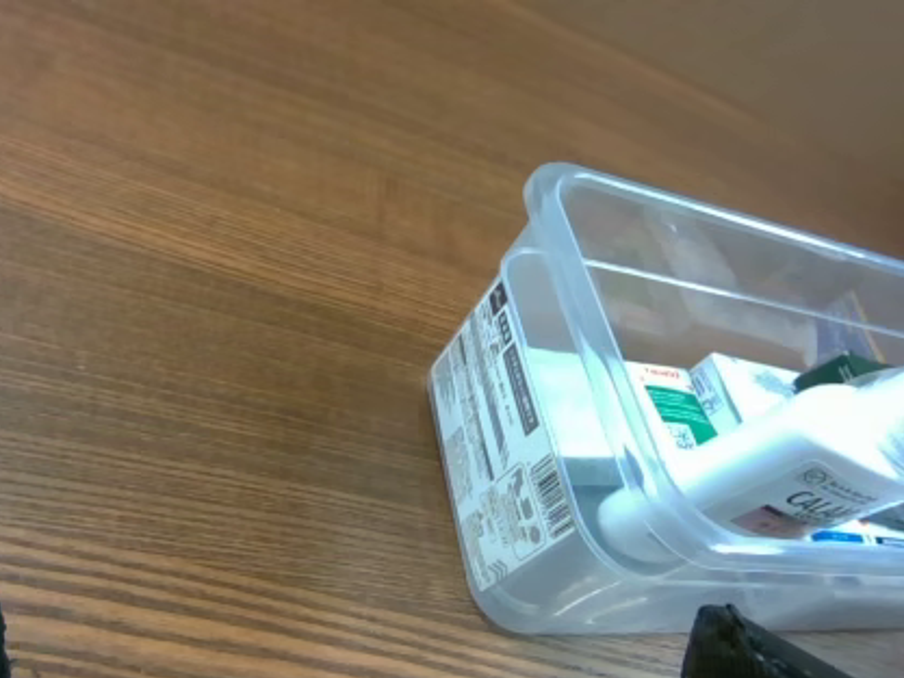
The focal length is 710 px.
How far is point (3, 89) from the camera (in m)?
0.29
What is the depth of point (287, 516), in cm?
22.9
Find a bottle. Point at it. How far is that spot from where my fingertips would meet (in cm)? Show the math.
Where the fingertips would meet: pixel (344, 640), depth ≈ 9.5 cm
Bottle: pixel (857, 447), depth ≈ 19.0 cm
Ahead = object depth − fingertip depth = 19.0 − 9.5 = 9.5 cm
Right of the fingertips ≈ 13.9 cm
Down from the fingertips ≈ -1.9 cm
Total distance = √(ahead² + right² + down²) = √(9.5² + 13.9² + (-1.9)²) = 16.9 cm
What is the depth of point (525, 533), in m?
0.21
